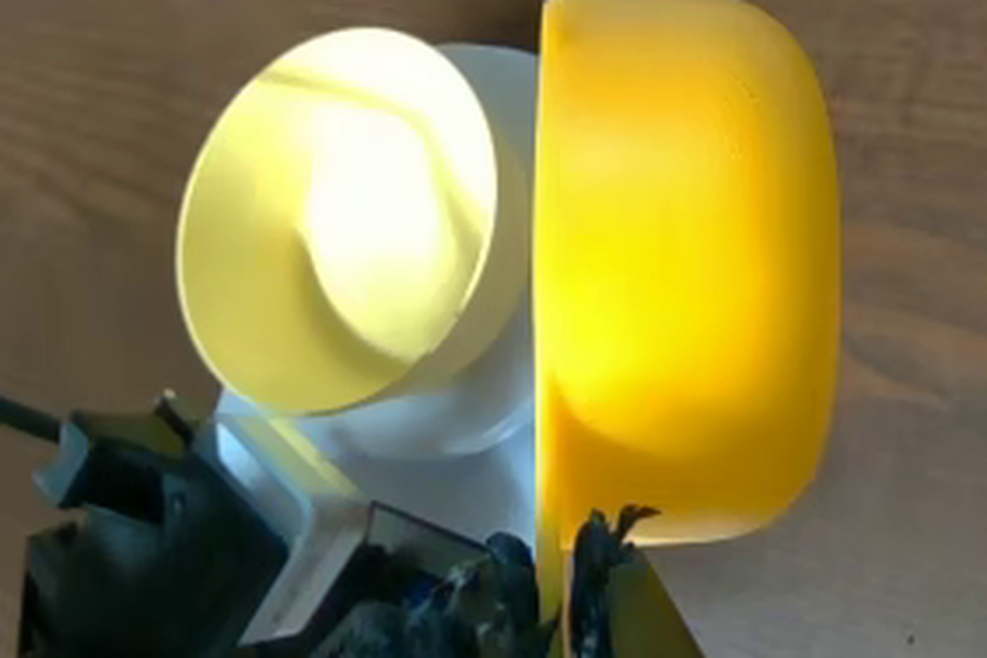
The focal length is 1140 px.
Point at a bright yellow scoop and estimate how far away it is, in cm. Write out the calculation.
Position in the image: (687, 169)
Opposite edges: (533, 266), (838, 266)
Apparent size = 838 - 533 = 305 px
Real size ≈ 2.8 cm
Depth = focal length * real size / apparent size = 1140 * 2.8 / 305 = 10.5 cm
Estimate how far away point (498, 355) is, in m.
0.345
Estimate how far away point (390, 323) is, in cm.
37.1
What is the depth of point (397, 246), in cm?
37.4
